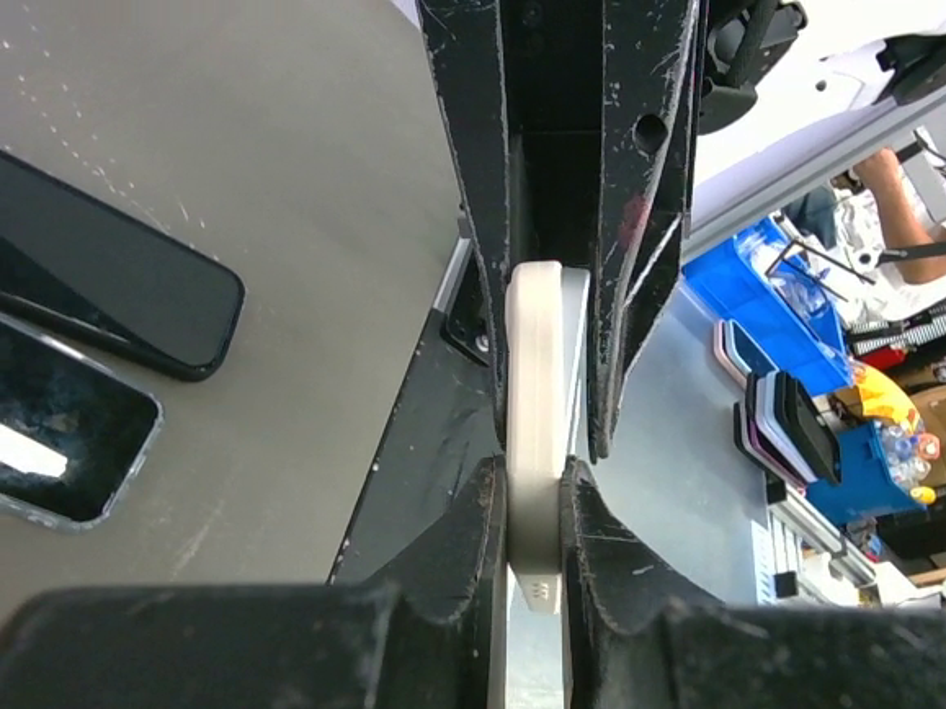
1. If I'm looking through this camera, how far away is the phone seen at [77, 425]?
[A] 28 centimeters
[B] 15 centimeters
A
2. Left or right: which way must the jaws travel to line up with the phone seen at [77, 425]?
[A] right
[B] left
B
